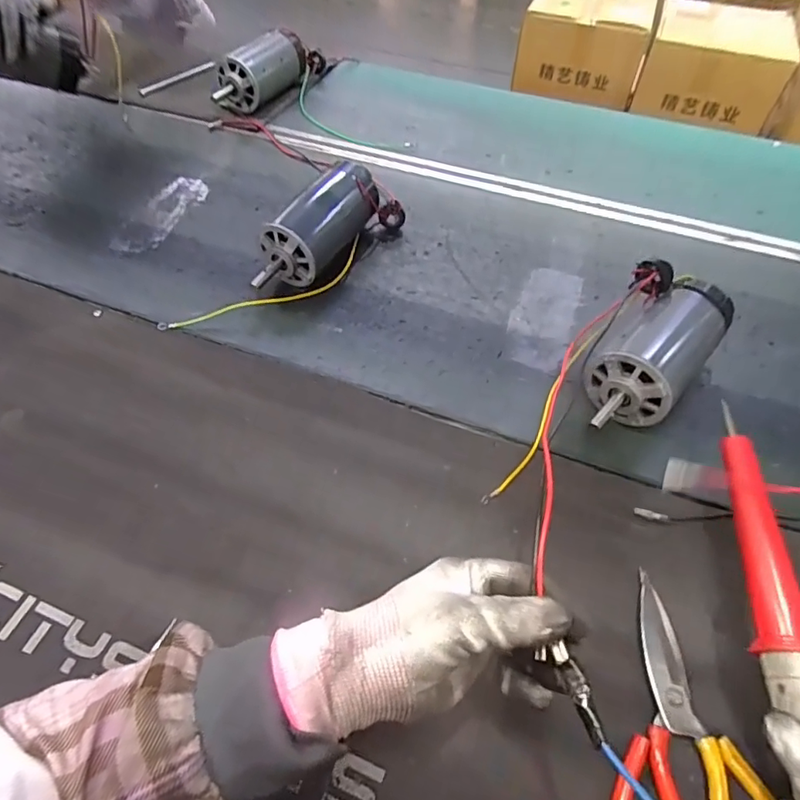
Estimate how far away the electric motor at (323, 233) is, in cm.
61.3
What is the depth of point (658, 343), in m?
0.455
